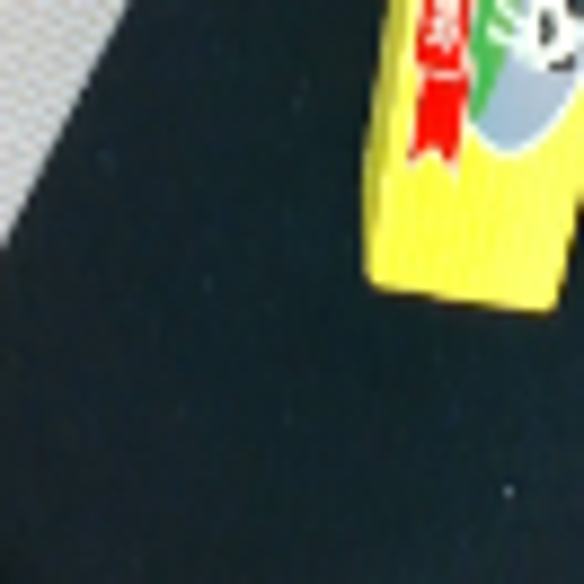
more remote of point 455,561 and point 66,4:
point 455,561
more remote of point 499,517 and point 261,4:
point 499,517
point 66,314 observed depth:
22.2 centimeters
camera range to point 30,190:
20.9 centimeters
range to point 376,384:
22.2 centimeters
